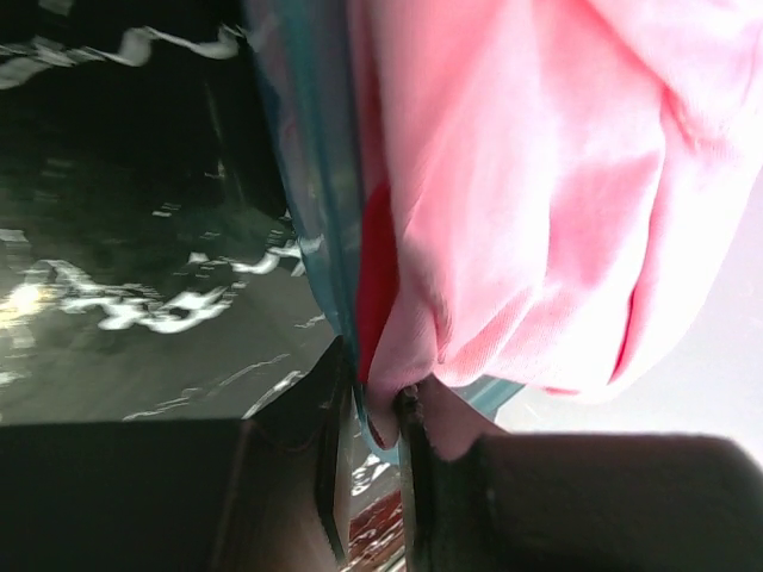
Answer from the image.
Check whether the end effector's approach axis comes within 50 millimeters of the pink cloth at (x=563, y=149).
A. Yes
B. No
B.
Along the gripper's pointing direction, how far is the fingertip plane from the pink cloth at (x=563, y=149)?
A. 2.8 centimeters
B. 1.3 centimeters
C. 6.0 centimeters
C.
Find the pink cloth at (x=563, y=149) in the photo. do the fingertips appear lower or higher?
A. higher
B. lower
B.
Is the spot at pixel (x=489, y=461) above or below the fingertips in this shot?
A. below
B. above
A.
